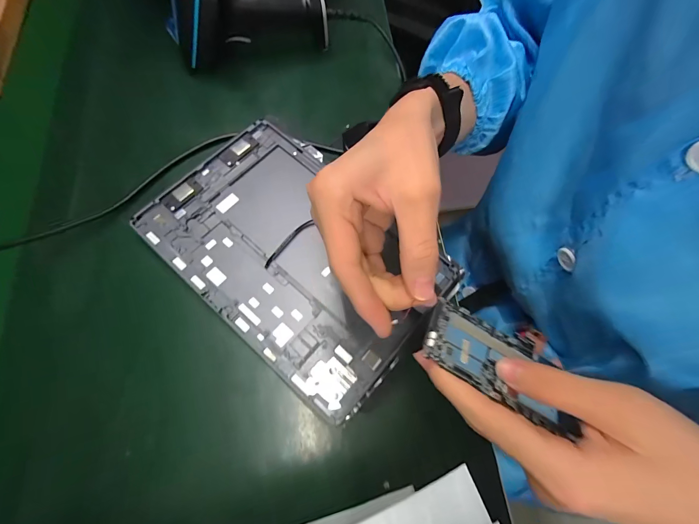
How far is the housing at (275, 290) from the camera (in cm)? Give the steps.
Edge pixels: (194, 168), (392, 369)
Actual span ≈ 25.3 cm
Span in the image = √((392 - 194)² + (369 - 168)²) = 282 px
Focal length ≈ 320 px
Depth = focal length × actual span / span in the image = 320 × 25.3 / 282 = 28.7 cm
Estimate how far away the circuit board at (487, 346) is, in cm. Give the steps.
Edge pixels: (425, 334), (581, 429)
Actual span ≈ 11.4 cm
Span in the image = √((581 - 425)² + (429 - 334)²) = 183 px
Depth = focal length × actual span / span in the image = 320 × 11.4 / 183 = 19.9 cm
